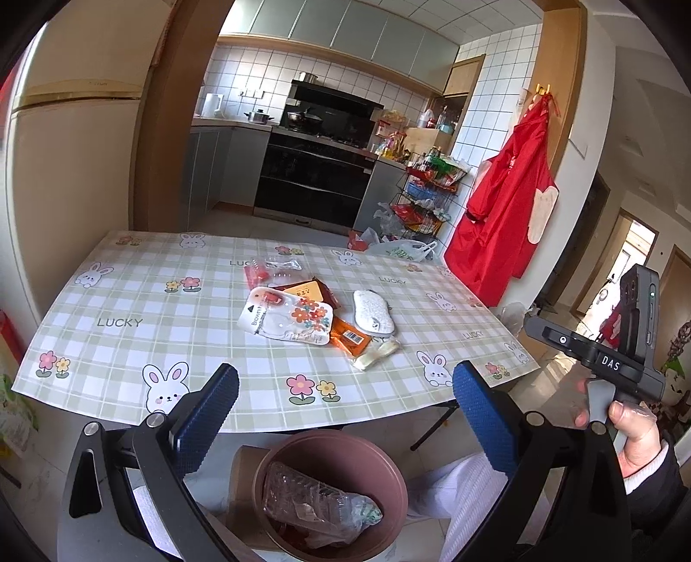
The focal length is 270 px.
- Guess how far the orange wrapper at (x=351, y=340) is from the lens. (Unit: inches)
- about 19.7 inches
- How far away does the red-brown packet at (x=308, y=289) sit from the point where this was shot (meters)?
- about 0.530 meters
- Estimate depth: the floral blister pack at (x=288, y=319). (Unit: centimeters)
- about 47.5 centimeters
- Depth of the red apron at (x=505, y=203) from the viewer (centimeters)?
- about 91.0 centimeters
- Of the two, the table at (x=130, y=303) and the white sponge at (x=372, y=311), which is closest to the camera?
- the table
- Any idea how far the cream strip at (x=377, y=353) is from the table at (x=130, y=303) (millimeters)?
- about 477 millimeters
